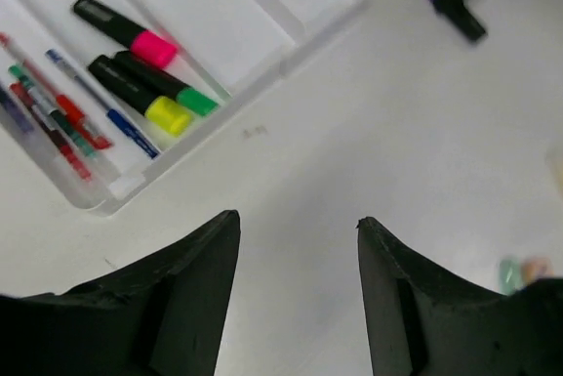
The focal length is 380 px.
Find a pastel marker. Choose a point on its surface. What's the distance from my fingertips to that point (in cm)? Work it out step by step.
Where the fingertips would meet: at (296, 223), depth ≈ 14.9 cm
Pastel marker: at (127, 32), depth ≈ 36.2 cm
Ahead = object depth - fingertip depth = 36.2 - 14.9 = 21.3 cm
Right of the fingertips ≈ -17.0 cm
Down from the fingertips ≈ -15.7 cm
Straight-line distance = sqrt(ahead^2 + right^2 + down^2) = sqrt(21.3^2 + (-17.0)^2 + (-15.7)^2) = 31.5 cm
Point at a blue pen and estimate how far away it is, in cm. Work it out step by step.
Position in the image: (115, 117)
Opposite edges: (47, 52), (156, 155)
Size in the image = sqrt((156 - 47)^2 + (155 - 52)^2) = 150 px
True size ≈ 14.4 cm
Distance = focal length * true size / size in the image = 380 * 14.4 / 150 = 36.5 cm
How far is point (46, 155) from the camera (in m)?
0.336
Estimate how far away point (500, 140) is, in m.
0.422
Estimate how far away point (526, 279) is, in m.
0.380
